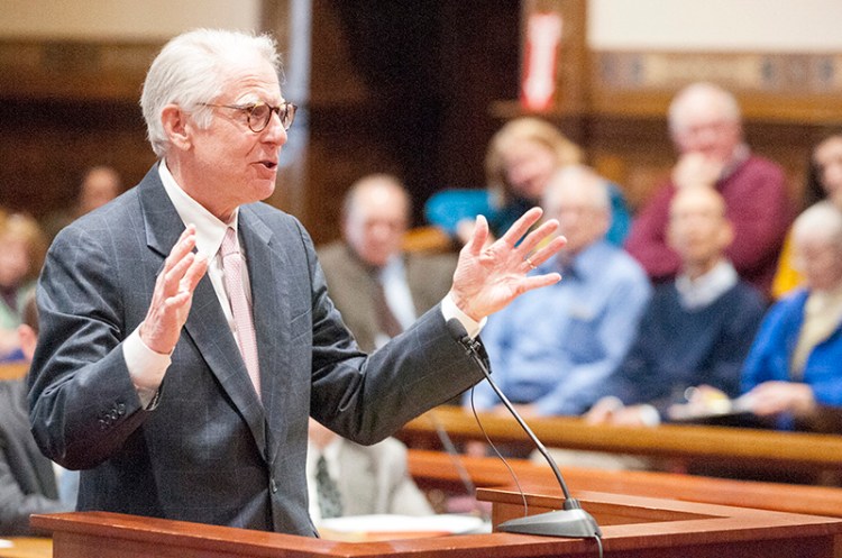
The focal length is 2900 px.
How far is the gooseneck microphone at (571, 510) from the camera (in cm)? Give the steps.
Opposite edges: (457, 335), (587, 538)
Physical size across the line of sight: about 32.9 cm
Size in pixels = sqrt((587 - 457)^2 + (538 - 335)^2) = 241 px
Distance = focal length * physical size / size in pixels = 2900 * 32.9 / 241 = 395.9 cm
